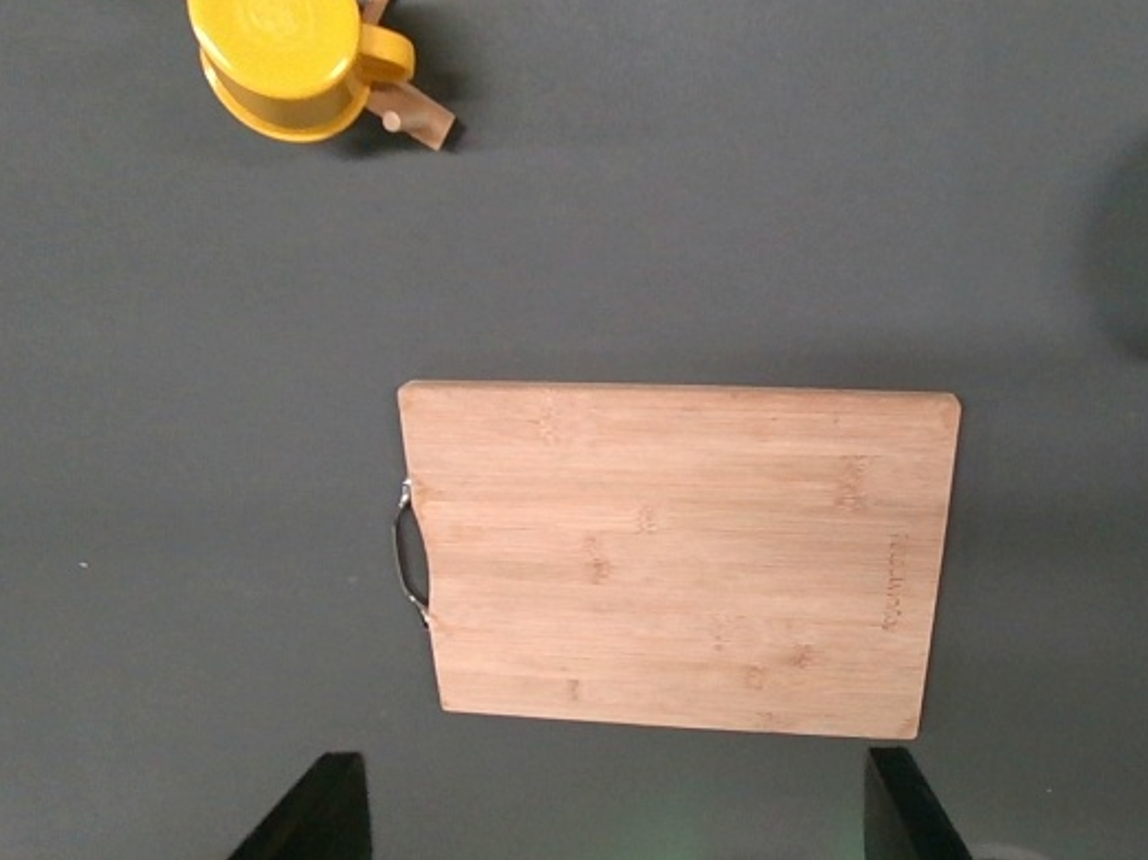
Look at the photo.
Input: Estimate the camera's range to the wooden cutting board seen at [713, 559].
Output: Approximately 53.4 cm.
Input: Does the wooden cutting board seen at [713, 559] measure wider than 10 cm across? True or false?
Output: True.
